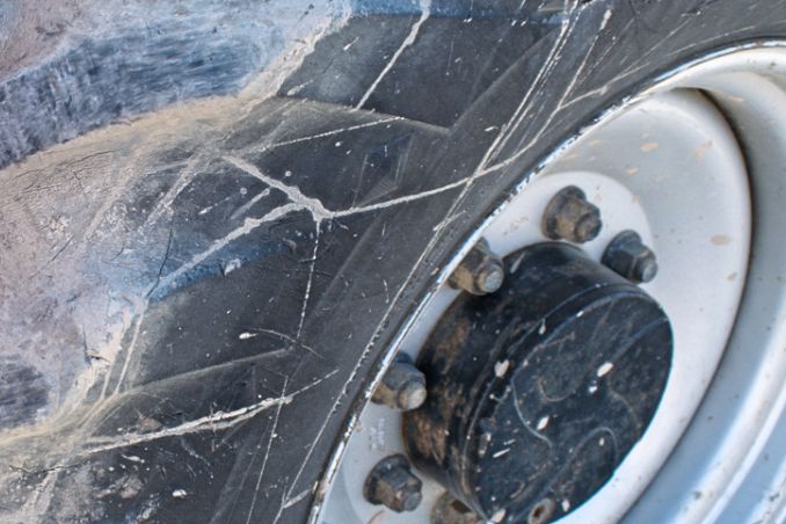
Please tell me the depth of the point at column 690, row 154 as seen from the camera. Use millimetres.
The point at column 690, row 154 sits about 1787 mm away.
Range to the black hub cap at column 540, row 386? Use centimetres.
About 169.6 cm from the camera.
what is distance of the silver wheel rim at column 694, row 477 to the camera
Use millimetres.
Roughly 1925 mm from the viewpoint.
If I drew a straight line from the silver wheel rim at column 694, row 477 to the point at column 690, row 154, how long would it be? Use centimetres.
Around 31.0 cm, point to point.
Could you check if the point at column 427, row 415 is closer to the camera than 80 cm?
No
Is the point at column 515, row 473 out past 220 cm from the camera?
No
